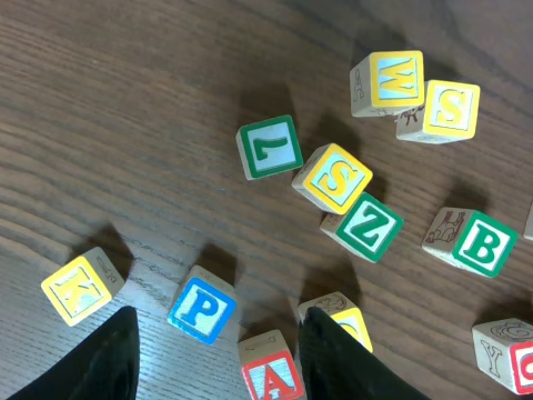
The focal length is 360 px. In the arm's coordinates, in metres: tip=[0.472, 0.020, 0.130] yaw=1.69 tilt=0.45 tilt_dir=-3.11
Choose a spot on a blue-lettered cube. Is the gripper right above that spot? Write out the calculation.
Blue-lettered cube: at (205, 300)
Spot straight below the gripper: (207, 251)
Offset right in the image ≈ -0.002 m
Offset up in the image ≈ -0.023 m
Image right, in the arm's axes = (cos(yaw), sin(yaw)) = (cos(1.69), sin(1.69)) = (-0.119, 0.993)
Image up, in the arm's axes = (-sin(yaw), cos(yaw)) = (-0.993, -0.119)
Move = offset right × image right + offset up × image up = -0.002 × (-0.119, 0.993) + (-0.023) × (-0.993, -0.119) = (0.023, 0.001) m
New position = tip + move = (0.472, 0.020) + (0.023, 0.001) = (0.495, 0.021) m
Distance to move = √(0.023² + 0.001²) = 0.023 m
Lined up (within 0.02 m)? 0.023 ≥ 0.02, so no
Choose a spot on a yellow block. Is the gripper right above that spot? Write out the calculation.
Yellow block: at (339, 178)
Spot straight below the gripper: (207, 251)
Offset right in the image ≈ 0.072 m
Offset up in the image ≈ 0.045 m
Image right, in the arm's axes = (cos(yaw), sin(yaw)) = (cos(1.69), sin(1.69)) = (-0.119, 0.993)
Image up, in the arm's axes = (-sin(yaw), cos(yaw)) = (-0.993, -0.119)
Move = offset right × image right + offset up × image up = 0.072 × (-0.119, 0.993) + 0.045 × (-0.993, -0.119) = (-0.053, 0.066) m
New position = tip + move = (0.472, 0.020) + (-0.053, 0.066) = (0.419, 0.086) m
Distance to move = √((-0.053)² + 0.066²) = 0.085 m
Lined up (within 0.02 m)? 0.085 ≥ 0.02, so no
